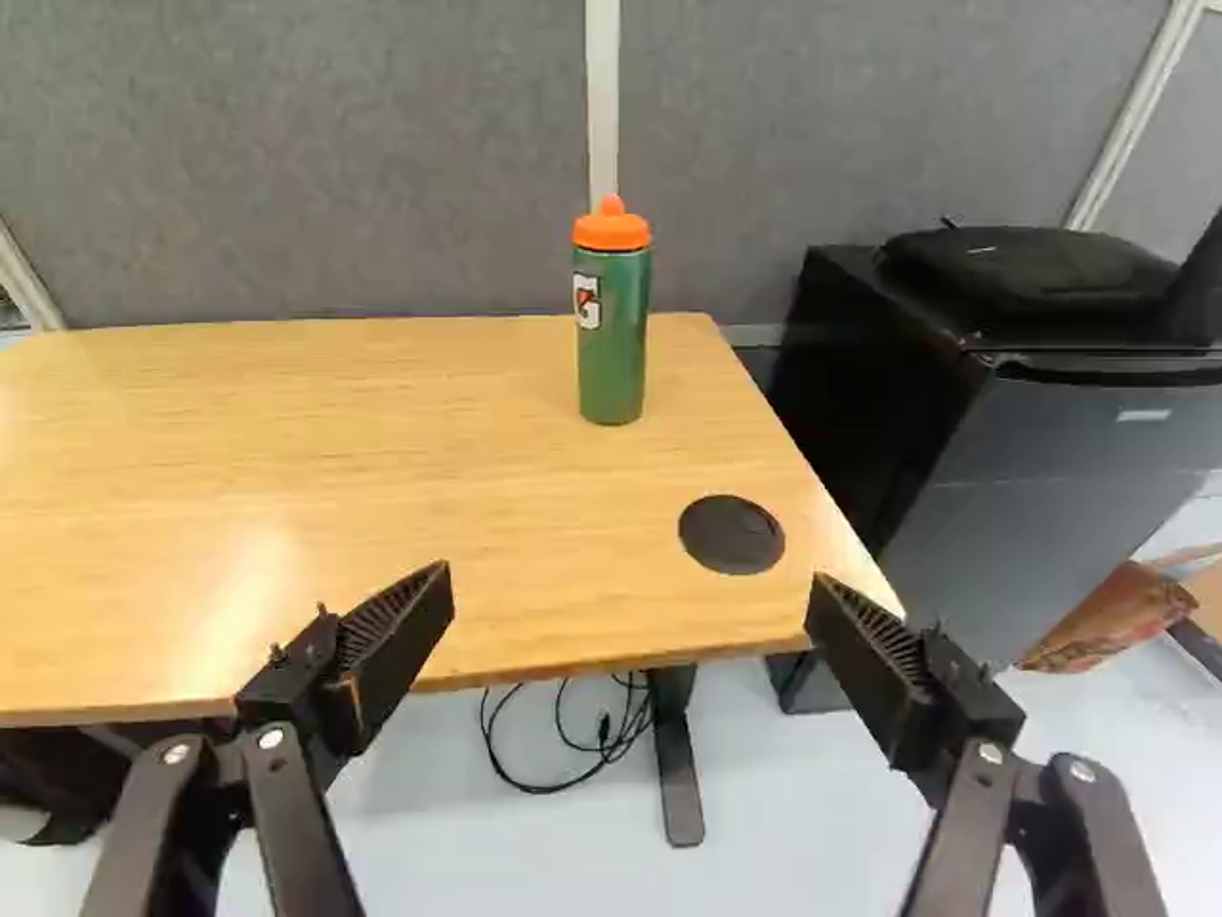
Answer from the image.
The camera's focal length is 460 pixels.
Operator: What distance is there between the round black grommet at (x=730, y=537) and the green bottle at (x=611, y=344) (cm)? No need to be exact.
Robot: Roughly 23 cm.
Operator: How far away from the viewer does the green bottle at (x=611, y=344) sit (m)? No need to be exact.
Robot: It's 0.47 m away.
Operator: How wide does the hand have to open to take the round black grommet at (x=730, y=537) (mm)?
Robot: Somewhere near 96 mm.
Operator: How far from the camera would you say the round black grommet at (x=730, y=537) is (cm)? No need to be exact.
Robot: Looks like 41 cm.
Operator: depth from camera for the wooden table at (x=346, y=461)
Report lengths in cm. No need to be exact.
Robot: Close to 47 cm.
